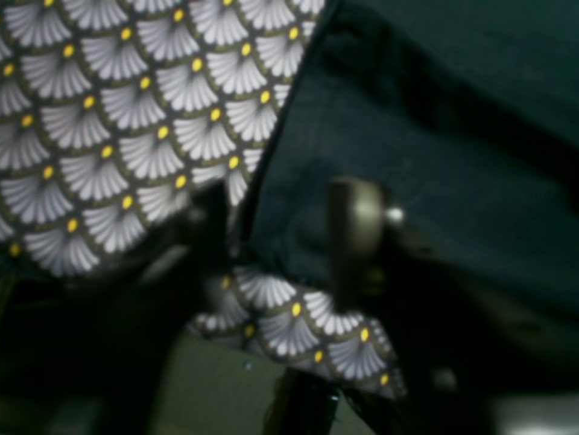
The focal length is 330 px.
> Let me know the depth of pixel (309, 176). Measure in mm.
176 mm
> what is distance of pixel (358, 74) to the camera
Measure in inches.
7.3 in
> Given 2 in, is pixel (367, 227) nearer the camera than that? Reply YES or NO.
NO
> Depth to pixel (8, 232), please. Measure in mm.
145 mm
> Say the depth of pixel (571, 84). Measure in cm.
20.9 cm
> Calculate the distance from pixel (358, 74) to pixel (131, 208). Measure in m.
0.140 m
